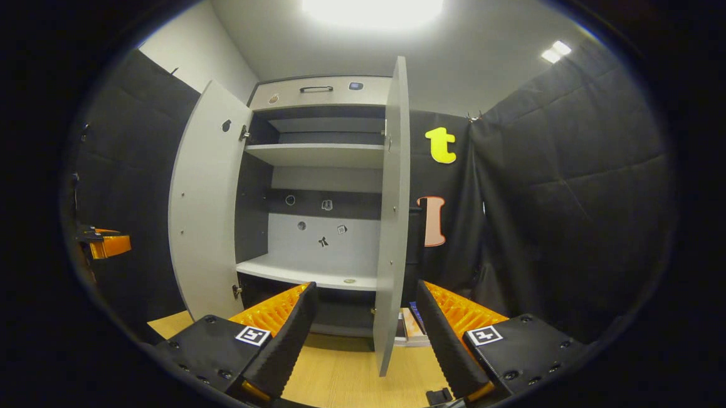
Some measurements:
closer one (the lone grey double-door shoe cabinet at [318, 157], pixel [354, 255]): The lone grey double-door shoe cabinet at [318, 157]
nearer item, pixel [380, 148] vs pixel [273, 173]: Pixel [380, 148]
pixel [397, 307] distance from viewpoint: 0.276 m
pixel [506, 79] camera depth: 0.937 m
